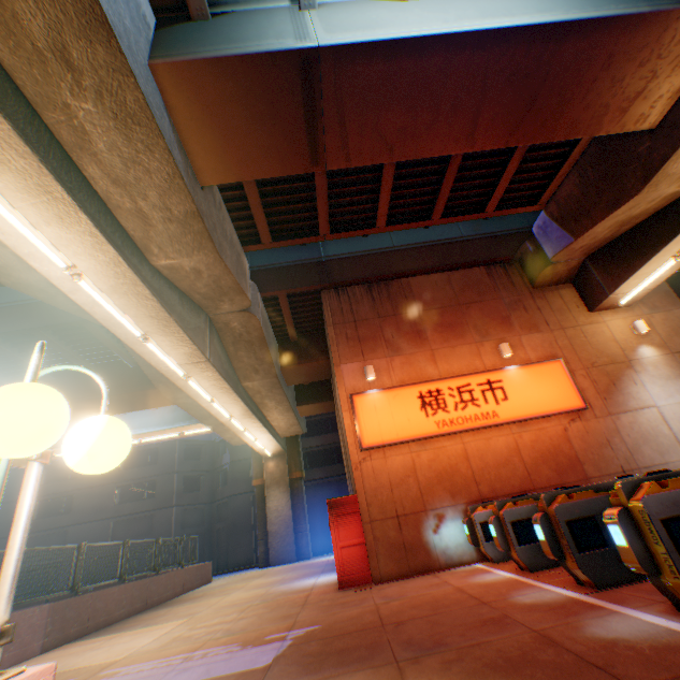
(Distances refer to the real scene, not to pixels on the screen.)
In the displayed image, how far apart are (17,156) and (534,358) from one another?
41.6 feet

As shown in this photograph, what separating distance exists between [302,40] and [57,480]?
43.1 metres

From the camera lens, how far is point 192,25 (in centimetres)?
557

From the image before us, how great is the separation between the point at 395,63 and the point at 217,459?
121ft

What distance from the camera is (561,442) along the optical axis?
9.79 meters

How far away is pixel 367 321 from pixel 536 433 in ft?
19.9

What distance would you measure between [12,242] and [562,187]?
13043 millimetres

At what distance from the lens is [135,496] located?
32.7 metres

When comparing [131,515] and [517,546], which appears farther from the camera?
[131,515]

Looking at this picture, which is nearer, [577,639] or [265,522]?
[577,639]

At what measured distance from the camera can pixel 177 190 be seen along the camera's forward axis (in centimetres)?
592

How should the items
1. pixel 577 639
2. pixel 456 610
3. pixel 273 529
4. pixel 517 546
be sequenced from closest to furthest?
pixel 577 639 < pixel 456 610 < pixel 517 546 < pixel 273 529

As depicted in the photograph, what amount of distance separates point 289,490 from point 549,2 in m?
22.9

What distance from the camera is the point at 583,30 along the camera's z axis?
5.59 metres

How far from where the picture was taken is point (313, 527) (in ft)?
101

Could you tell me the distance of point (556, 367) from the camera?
10.6 m

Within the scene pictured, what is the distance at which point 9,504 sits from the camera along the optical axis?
31.9 m

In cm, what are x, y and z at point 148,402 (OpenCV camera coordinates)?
(-866, 281, 1559)

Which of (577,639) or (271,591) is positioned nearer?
(577,639)

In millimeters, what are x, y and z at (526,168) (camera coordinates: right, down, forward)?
(5463, -5027, 10013)

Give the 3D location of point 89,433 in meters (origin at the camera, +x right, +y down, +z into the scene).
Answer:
(-1.17, 0.43, 1.60)

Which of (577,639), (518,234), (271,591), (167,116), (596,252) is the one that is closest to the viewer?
(577,639)

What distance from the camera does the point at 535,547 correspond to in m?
6.52
